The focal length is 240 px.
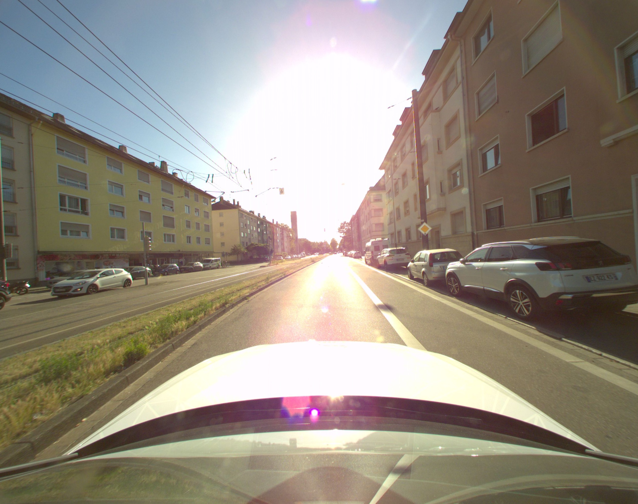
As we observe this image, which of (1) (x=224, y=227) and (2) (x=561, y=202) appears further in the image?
(1) (x=224, y=227)

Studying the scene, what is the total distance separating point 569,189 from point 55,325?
1601 cm

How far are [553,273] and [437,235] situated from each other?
16.6 meters

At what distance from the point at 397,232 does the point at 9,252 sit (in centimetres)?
3553

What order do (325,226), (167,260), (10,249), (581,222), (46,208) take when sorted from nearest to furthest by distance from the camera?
(581,222), (10,249), (46,208), (167,260), (325,226)

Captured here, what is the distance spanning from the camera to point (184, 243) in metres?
42.4

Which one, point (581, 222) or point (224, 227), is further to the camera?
point (224, 227)

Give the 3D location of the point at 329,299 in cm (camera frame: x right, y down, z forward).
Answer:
(20, 157, 768)

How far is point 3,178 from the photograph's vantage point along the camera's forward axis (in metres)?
17.2

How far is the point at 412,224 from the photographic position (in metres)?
25.3

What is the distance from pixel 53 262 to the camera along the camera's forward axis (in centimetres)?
2294

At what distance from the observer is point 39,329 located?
5774 millimetres

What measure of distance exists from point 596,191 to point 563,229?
1.61 meters

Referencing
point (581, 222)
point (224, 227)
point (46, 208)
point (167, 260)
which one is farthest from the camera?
point (224, 227)

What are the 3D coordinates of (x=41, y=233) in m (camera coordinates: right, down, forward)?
(-25.79, -1.52, 21.87)

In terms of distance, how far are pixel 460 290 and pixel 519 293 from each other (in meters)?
2.31

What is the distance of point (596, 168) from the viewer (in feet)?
24.6

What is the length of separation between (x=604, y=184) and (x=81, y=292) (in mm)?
23556

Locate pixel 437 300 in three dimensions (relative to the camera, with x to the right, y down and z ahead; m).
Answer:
(3.44, 1.49, 7.21)

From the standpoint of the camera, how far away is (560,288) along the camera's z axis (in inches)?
174

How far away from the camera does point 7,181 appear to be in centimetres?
1979

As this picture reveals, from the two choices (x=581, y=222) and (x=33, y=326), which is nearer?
(x=33, y=326)

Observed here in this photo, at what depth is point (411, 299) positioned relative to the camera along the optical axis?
7375 millimetres
